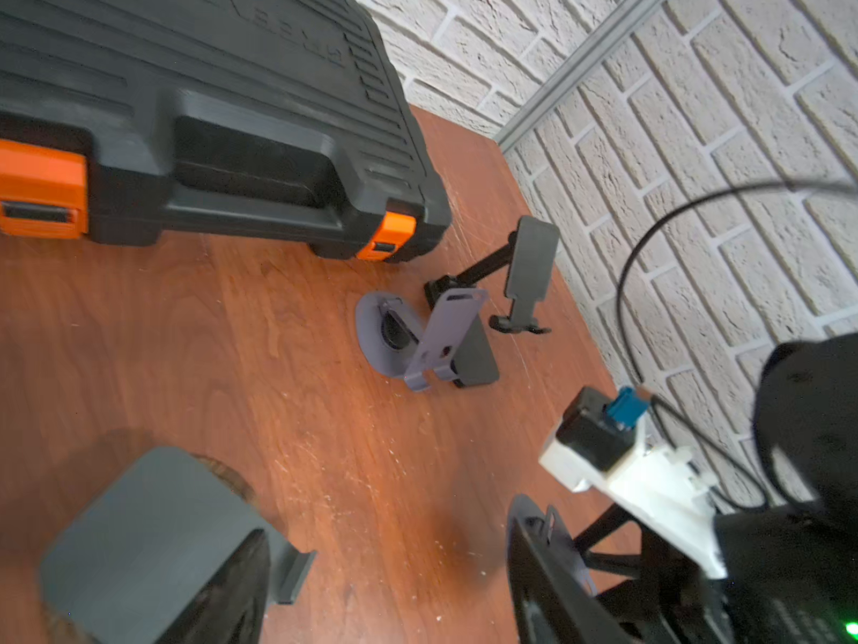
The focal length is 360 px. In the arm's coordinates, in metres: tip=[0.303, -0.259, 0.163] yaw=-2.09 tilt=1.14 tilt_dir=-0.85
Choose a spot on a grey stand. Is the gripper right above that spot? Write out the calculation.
Grey stand: at (384, 318)
Going straight down, the gripper lands at: (235, 558)
Offset right in the picture ≈ 0.091 m
Offset up in the picture ≈ 0.181 m
Picture right, in the arm's axes = (cos(yaw), sin(yaw)) = (cos(-2.09), sin(-2.09)) = (-0.496, -0.868)
Picture up, in the arm's axes = (-sin(yaw), cos(yaw)) = (0.868, -0.496)
Move = offset right * picture right + offset up * picture up = 0.091 * (-0.496, -0.868) + 0.181 * (0.868, -0.496) = (0.112, -0.169) m
Goal = tip + move = (0.303, -0.259) + (0.112, -0.169) = (0.415, -0.428) m
Length of the move = sqrt(0.112^2 + (-0.169)^2) = 0.203 m
Lined up (within 0.02 m)? 0.203 >= 0.02, so no
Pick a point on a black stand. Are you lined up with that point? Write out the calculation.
Black stand: at (527, 253)
Going straight down, the gripper lands at: (235, 558)
Offset right in the picture ≈ 0.171 m
Offset up in the picture ≈ 0.219 m
Picture right, in the arm's axes = (cos(yaw), sin(yaw)) = (cos(-2.09), sin(-2.09)) = (-0.496, -0.868)
Picture up, in the arm's axes = (-sin(yaw), cos(yaw)) = (0.868, -0.496)
Move = offset right * picture right + offset up * picture up = 0.171 * (-0.496, -0.868) + 0.219 * (0.868, -0.496) = (0.105, -0.257) m
Goal = tip + move = (0.303, -0.259) + (0.105, -0.257) = (0.408, -0.516) m
Length of the move = sqrt(0.105^2 + (-0.257)^2) = 0.278 m
Lined up (within 0.02 m)? 0.278 >= 0.02, so no
